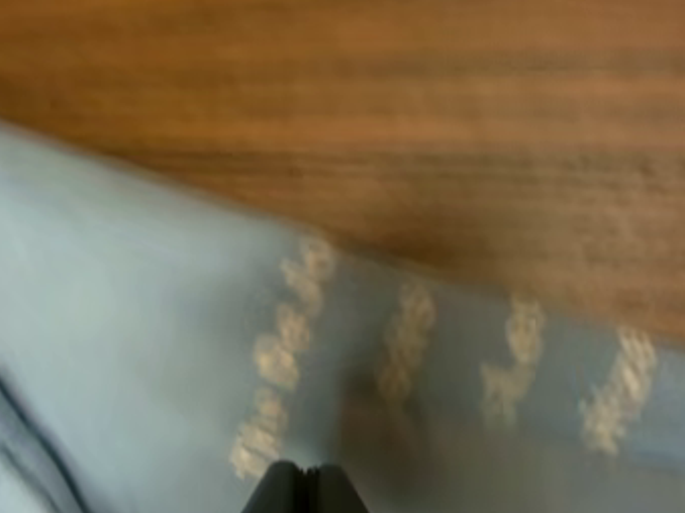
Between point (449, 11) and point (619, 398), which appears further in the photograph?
point (449, 11)

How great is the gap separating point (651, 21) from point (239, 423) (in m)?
0.12

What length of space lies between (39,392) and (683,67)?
6.36 inches

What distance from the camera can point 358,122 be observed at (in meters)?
0.15

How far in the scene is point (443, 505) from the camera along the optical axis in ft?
0.44

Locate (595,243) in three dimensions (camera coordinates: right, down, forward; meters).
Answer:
(0.054, -0.003, 0.145)

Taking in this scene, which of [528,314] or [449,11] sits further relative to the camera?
[449,11]

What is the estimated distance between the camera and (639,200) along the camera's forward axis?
0.473ft

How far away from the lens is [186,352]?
0.464 feet

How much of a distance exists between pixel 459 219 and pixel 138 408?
8.4cm

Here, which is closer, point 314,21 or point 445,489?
point 445,489

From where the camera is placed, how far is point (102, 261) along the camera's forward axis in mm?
144

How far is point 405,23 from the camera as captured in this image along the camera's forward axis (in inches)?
6.07

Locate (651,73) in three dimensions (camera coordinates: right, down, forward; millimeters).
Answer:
(67, -40, 146)

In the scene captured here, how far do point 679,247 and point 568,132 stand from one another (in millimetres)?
34

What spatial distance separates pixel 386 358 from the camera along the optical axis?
0.14m

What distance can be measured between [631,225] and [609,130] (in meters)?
0.02

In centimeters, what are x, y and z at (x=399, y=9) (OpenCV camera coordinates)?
(1.3, -5.8, 15.5)

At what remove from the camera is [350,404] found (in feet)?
0.45

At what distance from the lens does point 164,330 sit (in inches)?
5.59
